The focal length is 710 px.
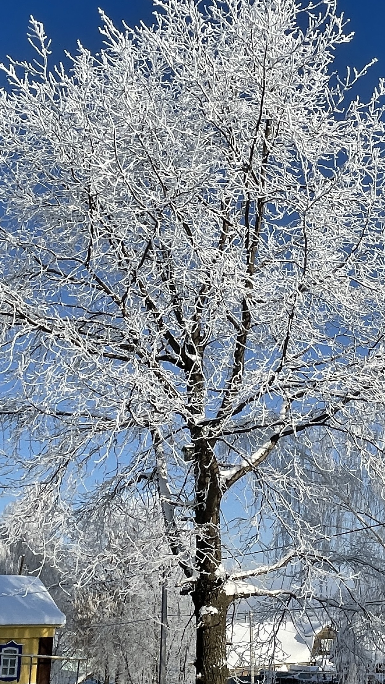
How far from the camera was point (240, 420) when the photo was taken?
7.45m

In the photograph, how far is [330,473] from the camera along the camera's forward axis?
28.4 feet

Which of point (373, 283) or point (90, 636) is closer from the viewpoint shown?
point (373, 283)

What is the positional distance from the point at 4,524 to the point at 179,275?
9.95ft

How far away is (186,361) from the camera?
774 cm

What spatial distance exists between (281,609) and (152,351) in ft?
12.0

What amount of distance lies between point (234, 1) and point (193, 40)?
63 centimetres

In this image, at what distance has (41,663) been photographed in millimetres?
25680

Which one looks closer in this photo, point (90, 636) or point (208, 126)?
point (208, 126)

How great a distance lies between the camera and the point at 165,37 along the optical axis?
8086 millimetres

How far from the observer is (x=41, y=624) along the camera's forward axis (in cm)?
2518

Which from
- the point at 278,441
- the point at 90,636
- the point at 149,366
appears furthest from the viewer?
the point at 90,636

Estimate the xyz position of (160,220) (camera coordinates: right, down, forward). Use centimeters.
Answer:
(-31, -119, 715)

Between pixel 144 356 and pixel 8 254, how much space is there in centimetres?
249

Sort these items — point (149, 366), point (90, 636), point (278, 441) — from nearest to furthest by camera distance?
point (149, 366)
point (278, 441)
point (90, 636)

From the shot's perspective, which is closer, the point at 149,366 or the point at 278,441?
the point at 149,366

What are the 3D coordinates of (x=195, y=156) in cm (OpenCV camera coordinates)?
(4, -188, 738)

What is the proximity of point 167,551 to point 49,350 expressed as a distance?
92.0 inches

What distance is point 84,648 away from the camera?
3448 cm

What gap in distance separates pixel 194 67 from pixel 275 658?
7.13m

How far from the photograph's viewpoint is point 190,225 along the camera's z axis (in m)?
7.33

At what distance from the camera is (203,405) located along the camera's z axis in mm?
6763

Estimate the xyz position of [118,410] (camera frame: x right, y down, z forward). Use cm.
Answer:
(-64, 60, 618)
